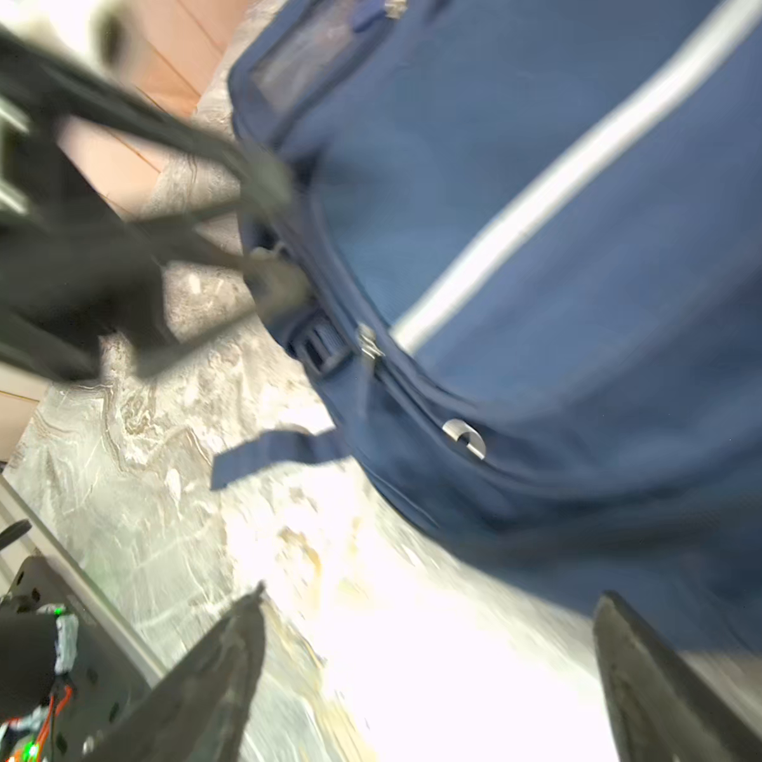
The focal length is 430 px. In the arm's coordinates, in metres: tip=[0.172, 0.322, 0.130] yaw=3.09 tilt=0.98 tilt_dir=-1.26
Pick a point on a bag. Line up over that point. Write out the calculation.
Bag: pixel (674, 244)
Where the gripper would land: (544, 596)
Gap right in the image ≈ 0.069 m
Gap up in the image ≈ 0.087 m
Image right, in the arm's axes = (cos(yaw), sin(yaw)) = (cos(3.09), sin(3.09)) = (-0.999, 0.052)
Image up, in the arm's axes = (-sin(yaw), cos(yaw)) = (-0.052, -0.999)
Move = gap right × image right + gap up × image up = 0.069 × (-0.999, 0.052) + 0.087 × (-0.052, -0.999) = (-0.073, -0.083) m
Target = tip + move = (0.172, 0.322) + (-0.073, -0.083) = (0.099, 0.239) m
Length of the move = √((-0.073)² + (-0.083)²) = 0.111 m
Lined up to begin with (within 0.02 m)? 0.111 ≥ 0.02, so no
